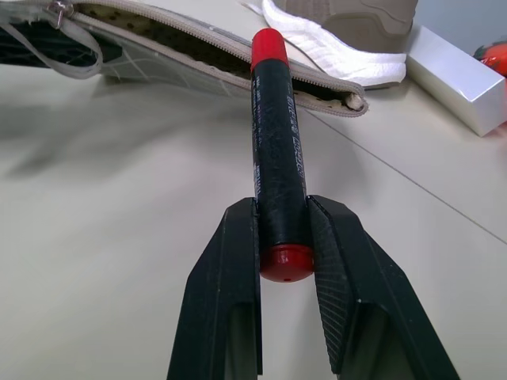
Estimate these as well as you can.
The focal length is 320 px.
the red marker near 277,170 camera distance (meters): 0.102
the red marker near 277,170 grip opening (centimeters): 1.7
